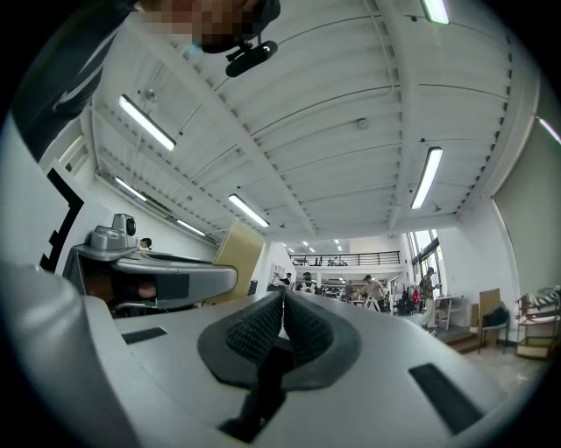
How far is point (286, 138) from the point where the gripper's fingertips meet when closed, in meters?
2.03

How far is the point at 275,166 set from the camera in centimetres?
217.3

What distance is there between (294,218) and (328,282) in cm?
494.2

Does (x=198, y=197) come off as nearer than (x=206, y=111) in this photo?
No

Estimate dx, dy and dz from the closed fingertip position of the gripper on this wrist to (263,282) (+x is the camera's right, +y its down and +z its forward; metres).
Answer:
(-0.623, 1.872, 3.956)

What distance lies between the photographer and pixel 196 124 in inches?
61.82

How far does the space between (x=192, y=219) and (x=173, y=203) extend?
97.2cm

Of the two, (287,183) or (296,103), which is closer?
(296,103)

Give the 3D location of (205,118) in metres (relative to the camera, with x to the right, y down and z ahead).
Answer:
(-1.141, -1.548, 1.488)

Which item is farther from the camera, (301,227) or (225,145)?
(301,227)

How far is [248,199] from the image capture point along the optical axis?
313.1cm

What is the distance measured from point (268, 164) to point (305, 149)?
0.64 metres

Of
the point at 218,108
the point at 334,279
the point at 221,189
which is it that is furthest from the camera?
the point at 334,279

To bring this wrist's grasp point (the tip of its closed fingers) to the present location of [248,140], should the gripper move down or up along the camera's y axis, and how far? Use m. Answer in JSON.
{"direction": "up", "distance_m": 1.246}

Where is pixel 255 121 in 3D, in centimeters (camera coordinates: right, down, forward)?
(-37.1, -138.8, 152.0)

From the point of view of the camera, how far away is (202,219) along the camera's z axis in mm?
4590

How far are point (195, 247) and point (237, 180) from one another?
445.1 centimetres

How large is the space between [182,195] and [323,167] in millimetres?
3907

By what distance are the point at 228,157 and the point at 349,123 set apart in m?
1.98

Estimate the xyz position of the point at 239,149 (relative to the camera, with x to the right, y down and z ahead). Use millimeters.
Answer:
(-704, -1210, 1945)

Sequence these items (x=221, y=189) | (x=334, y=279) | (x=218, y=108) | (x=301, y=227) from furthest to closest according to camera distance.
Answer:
(x=334, y=279) > (x=301, y=227) > (x=221, y=189) > (x=218, y=108)

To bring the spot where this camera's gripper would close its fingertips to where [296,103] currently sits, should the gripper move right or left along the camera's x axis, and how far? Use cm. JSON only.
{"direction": "right", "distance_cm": 17.3}

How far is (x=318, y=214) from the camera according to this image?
10.573 ft

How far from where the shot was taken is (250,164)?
2.19 metres

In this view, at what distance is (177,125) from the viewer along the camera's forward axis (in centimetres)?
155.0

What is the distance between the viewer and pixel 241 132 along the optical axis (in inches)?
62.35

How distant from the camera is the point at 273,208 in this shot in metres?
3.32
